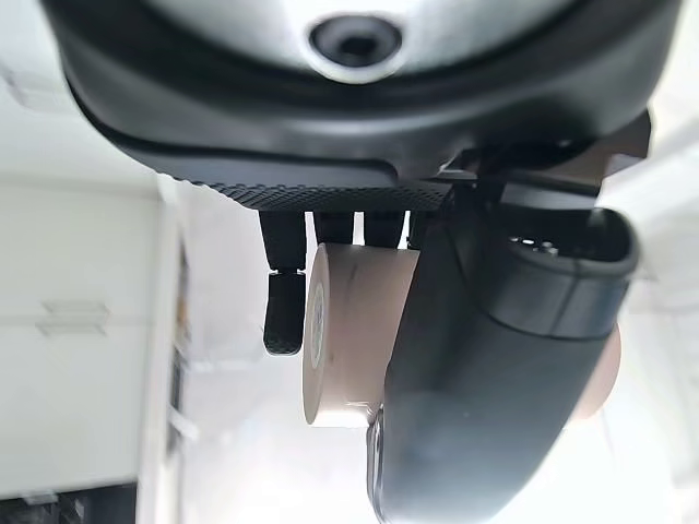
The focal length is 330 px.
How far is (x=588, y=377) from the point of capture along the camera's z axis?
6.4 cm

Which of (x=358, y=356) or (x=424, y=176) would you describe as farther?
(x=358, y=356)

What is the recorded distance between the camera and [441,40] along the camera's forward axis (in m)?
0.042

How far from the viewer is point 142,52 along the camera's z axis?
4.5cm

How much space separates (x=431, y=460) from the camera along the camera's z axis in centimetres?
7.5

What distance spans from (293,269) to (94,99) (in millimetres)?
101

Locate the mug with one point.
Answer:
(350, 333)

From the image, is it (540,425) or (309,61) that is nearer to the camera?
(309,61)

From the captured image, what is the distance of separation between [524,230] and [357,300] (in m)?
0.059

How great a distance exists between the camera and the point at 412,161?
0.057 meters

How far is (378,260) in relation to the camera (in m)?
0.115

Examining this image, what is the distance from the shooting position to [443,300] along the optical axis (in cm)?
6.4

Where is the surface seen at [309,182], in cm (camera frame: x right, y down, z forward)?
(-1.1, -1.8, 6.3)

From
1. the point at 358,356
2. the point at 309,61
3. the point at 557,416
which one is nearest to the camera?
the point at 309,61

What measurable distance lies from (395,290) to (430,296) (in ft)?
0.127

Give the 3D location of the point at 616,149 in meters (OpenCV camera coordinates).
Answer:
(0.041, -0.021, 0.054)

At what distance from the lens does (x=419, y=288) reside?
0.236ft
